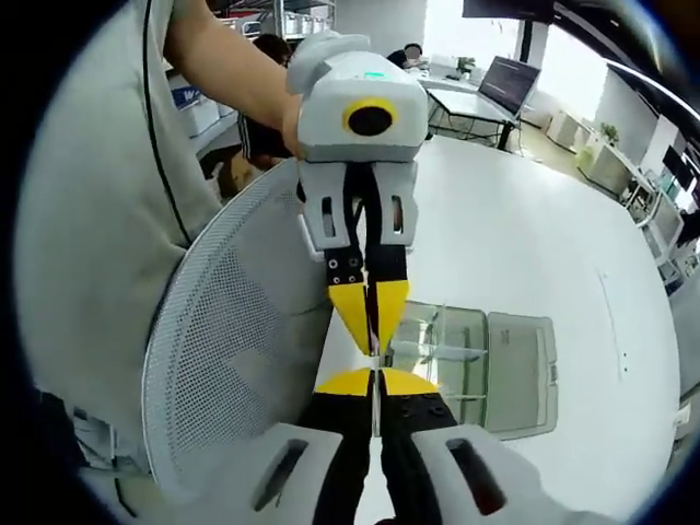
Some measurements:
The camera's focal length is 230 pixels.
Who's farther from the camera here, the point at (397, 432) or the point at (561, 295)? Answer: I'd go with the point at (561, 295).
Distance of the point at (490, 242) from the lens? Give it in centimeters. Answer: 38.5 centimeters from the camera.
Judging from the image, how far is the point at (503, 150) from the point at (561, 295)? Give it in centimeters. Answer: About 75.6 centimeters.
How much distance separates the camera from the point at (247, 321)? Give it in centimeters. Answer: Approximately 23.9 centimeters.
the point at (259, 354) further from lens than the point at (487, 226)
True or false? Answer: false
Work out how far the point at (503, 150) is from the camera's viewpoint. Give it in centimeters. Answer: Looks like 77.8 centimeters.
